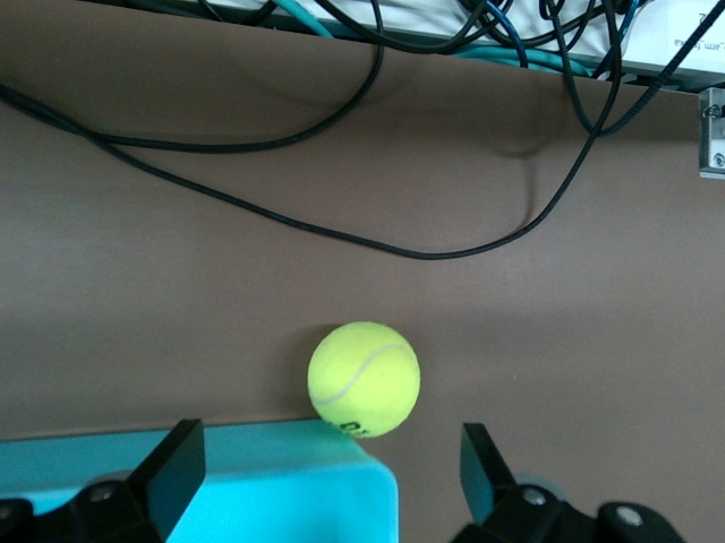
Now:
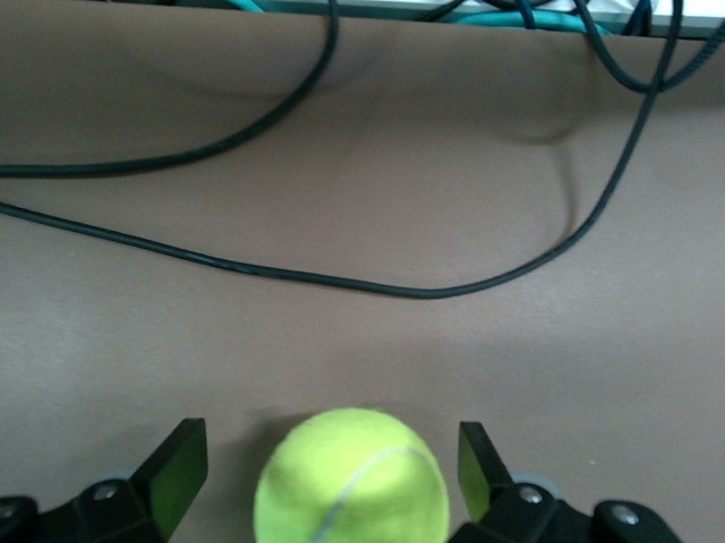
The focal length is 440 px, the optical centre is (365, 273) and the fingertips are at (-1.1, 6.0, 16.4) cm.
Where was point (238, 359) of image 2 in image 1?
[295, 285]
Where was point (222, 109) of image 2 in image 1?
[296, 111]
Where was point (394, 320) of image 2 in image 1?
[399, 271]
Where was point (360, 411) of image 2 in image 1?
[374, 324]
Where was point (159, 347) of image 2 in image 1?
[244, 272]
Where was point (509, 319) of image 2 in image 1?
[474, 279]
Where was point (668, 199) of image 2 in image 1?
[599, 207]
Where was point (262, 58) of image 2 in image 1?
[326, 74]
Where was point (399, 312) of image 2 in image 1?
[402, 266]
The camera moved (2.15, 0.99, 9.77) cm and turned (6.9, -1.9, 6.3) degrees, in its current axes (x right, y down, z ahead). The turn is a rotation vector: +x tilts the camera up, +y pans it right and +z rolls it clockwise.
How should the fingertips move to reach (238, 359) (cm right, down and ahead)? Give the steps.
Match in image 1: (295, 285)
Lens distortion: small
Without the rotation = (295, 285) rotated by (-6.9, 1.9, -6.3) degrees = (314, 345)
Shift in x = 314 - 238 = 76 px
Pixels from centre = 314 - 365 = -51 px
Depth = (focal length * move right - pixels from centre * move ahead) / shift = (440 * 2.15 - (-51) * 9.77) / 76 = (946 - (-498.27)) / 76 = 1444.27 / 76 = 19.0 cm
Right of the camera = (x - centre x) * depth / focal length = (238 - 365) * 19.0 / 440 = -5.5 cm
Down from the camera = (y - centre y) * depth / focal length = (359 - 273) * 19.0 / 440 = 3.7 cm
Offset = (right, down, depth) - fingertips = (-5.5, 3.7, 19.0) - (-1.1, 6.0, 16.4) = (-4.4, -2.3, 2.6) cm
Would closing now pinch that exact spot? no
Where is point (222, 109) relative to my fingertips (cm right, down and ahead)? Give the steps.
Match in image 1: (296, 111)
Lens distortion: small
Without the rotation = (296, 111) rotated by (-6.9, 1.9, -6.3) degrees = (299, 177)
Shift in x = 299 - 222 = 77 px
Pixels from centre = 299 - 365 = -66 px
Depth = (focal length * move right - pixels from centre * move ahead) / shift = (440 * 2.15 - (-66) * 9.77) / 77 = (946 - (-644.82)) / 77 = 1590.82 / 77 = 20.7 cm
Right of the camera = (x - centre x) * depth / focal length = (222 - 365) * 20.7 / 440 = -6.7 cm
Down from the camera = (y - centre y) * depth / focal length = (109 - 273) * 20.7 / 440 = -7.7 cm
Offset = (right, down, depth) - fingertips = (-6.7, -7.7, 20.7) - (-1.1, 6.0, 16.4) = (-5.6, -13.7, 4.3) cm
Would closing now pinch that exact spot? no
